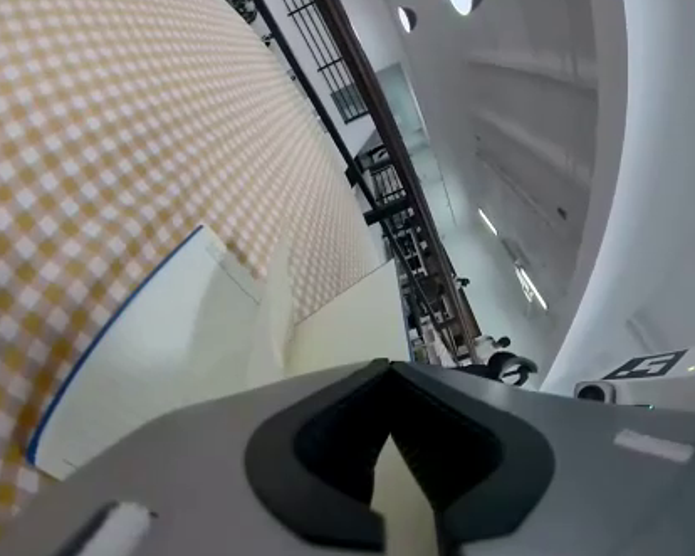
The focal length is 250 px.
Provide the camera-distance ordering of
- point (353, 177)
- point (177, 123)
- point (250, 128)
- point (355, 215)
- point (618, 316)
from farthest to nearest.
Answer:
point (618, 316), point (353, 177), point (355, 215), point (250, 128), point (177, 123)

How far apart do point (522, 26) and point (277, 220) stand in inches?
251.87

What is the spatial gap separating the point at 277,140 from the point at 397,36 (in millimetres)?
9418

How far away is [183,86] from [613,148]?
88.10 inches

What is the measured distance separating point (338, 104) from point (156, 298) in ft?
32.53

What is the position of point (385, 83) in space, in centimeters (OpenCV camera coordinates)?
(113.3, -680.4, 726.8)

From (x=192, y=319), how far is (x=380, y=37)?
9.70 metres

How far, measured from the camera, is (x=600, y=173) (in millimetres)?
1257

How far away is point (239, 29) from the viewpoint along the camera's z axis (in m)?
0.44

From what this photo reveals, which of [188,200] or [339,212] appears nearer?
[188,200]

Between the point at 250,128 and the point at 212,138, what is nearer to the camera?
the point at 212,138

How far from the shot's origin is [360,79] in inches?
32.86

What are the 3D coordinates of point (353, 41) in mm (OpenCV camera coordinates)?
(-11, -893, 725)

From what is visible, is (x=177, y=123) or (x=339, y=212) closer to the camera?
(x=177, y=123)

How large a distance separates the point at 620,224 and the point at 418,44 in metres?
7.99

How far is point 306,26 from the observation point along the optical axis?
5.72 metres

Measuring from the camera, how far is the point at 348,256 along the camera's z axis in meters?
0.68

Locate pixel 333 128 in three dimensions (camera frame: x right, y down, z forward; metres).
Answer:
(-0.080, -0.662, 1.020)

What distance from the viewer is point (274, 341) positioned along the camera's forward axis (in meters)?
0.32

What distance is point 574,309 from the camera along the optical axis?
2.55 metres

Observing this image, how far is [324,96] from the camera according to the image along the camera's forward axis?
7.58 meters

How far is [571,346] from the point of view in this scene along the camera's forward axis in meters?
3.64

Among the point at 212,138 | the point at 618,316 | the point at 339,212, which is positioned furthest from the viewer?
the point at 618,316
